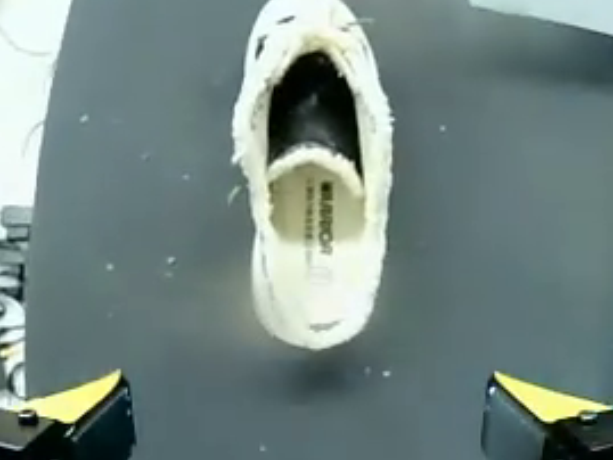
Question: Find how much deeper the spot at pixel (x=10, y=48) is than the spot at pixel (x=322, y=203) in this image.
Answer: approximately 88.7 centimeters

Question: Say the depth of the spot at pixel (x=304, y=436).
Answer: approximately 29.1 centimeters

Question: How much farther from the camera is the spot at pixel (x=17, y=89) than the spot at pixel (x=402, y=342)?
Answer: approximately 83.7 centimeters

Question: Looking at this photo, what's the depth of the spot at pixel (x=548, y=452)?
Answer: approximately 7.5 centimeters

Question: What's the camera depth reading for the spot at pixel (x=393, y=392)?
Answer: approximately 30.4 centimeters

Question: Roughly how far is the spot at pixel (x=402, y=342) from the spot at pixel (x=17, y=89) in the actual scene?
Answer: approximately 130.9 centimeters

